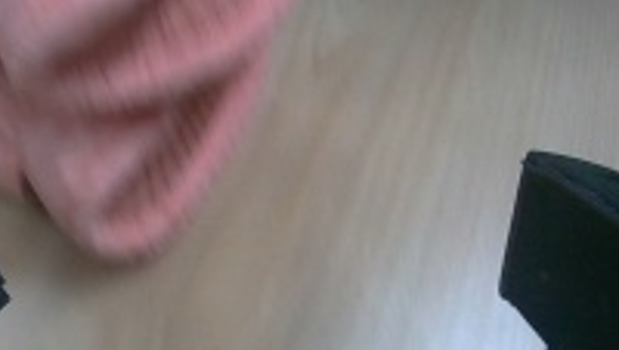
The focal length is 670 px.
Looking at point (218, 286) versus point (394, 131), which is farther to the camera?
point (394, 131)

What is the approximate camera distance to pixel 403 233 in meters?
0.20

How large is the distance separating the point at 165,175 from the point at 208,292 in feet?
0.11

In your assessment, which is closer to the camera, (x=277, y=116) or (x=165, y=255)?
(x=165, y=255)

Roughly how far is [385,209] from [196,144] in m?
0.06

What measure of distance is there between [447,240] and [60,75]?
11.9 cm

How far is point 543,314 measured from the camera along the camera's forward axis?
3.80 inches

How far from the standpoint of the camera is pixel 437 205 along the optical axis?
21.1 centimetres

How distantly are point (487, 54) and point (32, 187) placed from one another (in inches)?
6.46

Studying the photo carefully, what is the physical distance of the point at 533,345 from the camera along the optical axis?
0.19 m

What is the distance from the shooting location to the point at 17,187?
180 mm

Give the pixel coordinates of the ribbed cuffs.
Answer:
(150,26)

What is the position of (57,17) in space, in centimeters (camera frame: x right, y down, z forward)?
(-5.4, -3.4, 13.7)

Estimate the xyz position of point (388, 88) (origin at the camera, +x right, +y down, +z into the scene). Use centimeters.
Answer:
(2.5, -2.9, 23.5)

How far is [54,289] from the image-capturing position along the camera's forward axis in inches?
6.79

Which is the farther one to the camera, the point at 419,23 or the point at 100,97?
the point at 419,23

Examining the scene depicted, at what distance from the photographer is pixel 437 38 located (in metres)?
0.25

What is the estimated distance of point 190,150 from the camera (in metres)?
0.18
